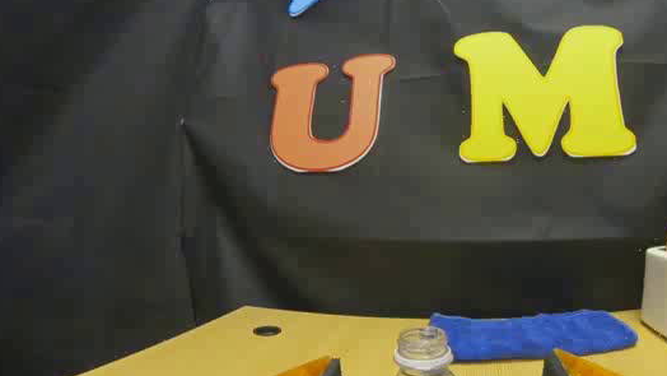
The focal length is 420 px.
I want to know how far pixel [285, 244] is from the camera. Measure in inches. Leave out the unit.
33.8
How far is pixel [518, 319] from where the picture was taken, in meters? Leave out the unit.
0.594
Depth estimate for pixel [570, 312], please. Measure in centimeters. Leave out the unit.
58.2
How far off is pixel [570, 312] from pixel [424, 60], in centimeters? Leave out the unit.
62.1
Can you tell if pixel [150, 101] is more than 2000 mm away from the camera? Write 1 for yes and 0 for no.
0
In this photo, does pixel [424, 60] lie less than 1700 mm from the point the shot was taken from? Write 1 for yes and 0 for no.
1
